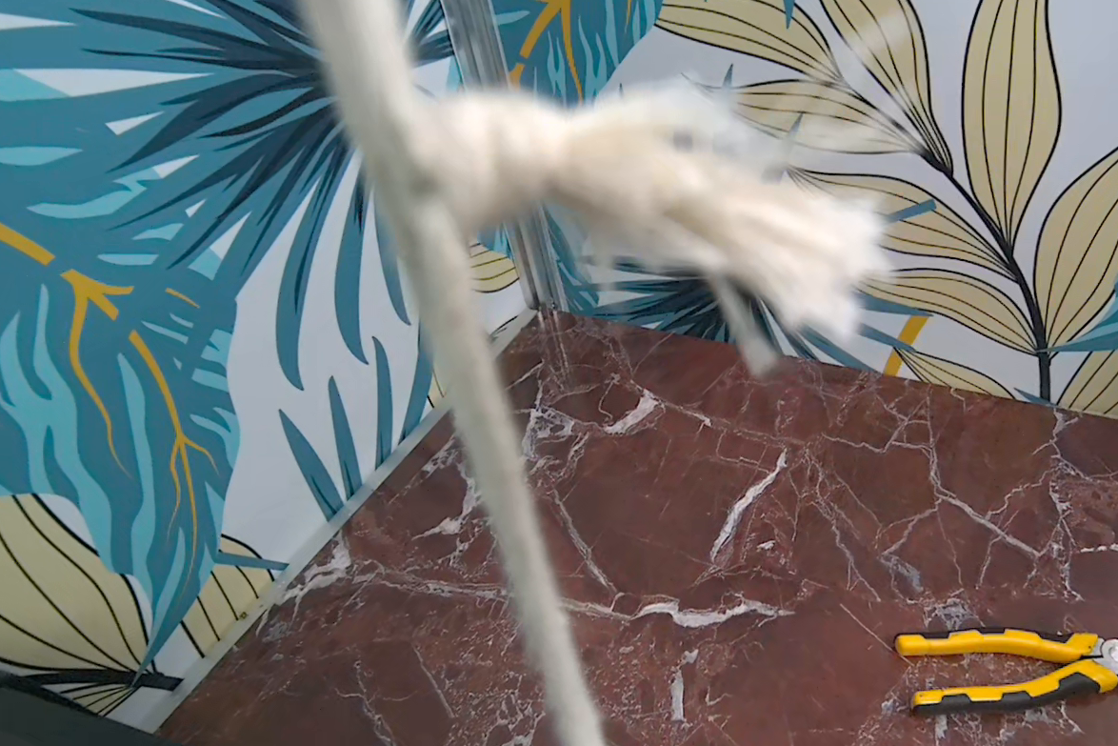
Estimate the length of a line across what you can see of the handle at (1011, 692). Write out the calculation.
Physical span: about 12.5 cm
Edge pixels: (913, 712), (1114, 673)
Span in the image = sqrt((1114 - 913)^2 + (712 - 673)^2) = 205 px
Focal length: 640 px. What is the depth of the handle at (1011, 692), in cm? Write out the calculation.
Depth = focal length * physical span / span in the image = 640 * 12.5 / 205 = 39.0 cm
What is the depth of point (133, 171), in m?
0.423
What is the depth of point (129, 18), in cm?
40.4
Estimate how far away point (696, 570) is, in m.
0.505
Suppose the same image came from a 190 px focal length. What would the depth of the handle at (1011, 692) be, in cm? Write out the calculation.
Depth = focal length * physical span / span in the image = 190 * 12.5 / 205 = 11.6 cm
